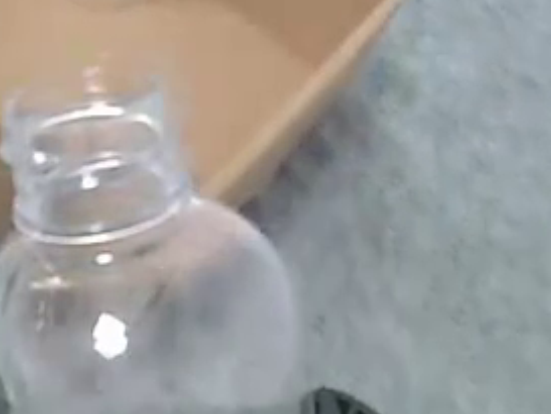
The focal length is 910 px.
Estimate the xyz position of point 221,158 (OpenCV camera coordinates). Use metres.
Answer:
(-0.020, -0.018, 0.332)

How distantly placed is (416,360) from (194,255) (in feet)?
0.69

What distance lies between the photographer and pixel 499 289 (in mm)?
345

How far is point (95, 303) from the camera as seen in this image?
110 mm

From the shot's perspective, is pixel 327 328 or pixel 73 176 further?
pixel 327 328

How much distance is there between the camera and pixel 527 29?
17.65 inches

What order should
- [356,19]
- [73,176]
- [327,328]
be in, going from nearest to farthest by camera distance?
[73,176] → [327,328] → [356,19]

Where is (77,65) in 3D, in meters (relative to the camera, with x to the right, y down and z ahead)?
(-0.074, -0.053, 0.335)

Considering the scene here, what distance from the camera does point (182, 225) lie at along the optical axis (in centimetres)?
11.4

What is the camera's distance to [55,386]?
11.0cm

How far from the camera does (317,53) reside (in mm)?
364

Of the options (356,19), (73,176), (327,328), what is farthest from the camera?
(356,19)

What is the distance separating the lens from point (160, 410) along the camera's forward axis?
0.366ft

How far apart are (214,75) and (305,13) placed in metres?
0.04

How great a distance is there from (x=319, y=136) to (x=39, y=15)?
4.63 inches

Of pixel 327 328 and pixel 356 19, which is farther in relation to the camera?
pixel 356 19

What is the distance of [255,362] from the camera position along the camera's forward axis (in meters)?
0.12

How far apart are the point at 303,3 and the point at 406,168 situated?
76 millimetres

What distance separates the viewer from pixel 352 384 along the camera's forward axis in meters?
0.30

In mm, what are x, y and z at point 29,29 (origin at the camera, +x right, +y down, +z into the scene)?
(-92, -67, 337)

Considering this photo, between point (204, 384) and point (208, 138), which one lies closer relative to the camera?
point (204, 384)

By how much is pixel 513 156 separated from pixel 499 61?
0.06 meters

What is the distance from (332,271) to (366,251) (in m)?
0.02
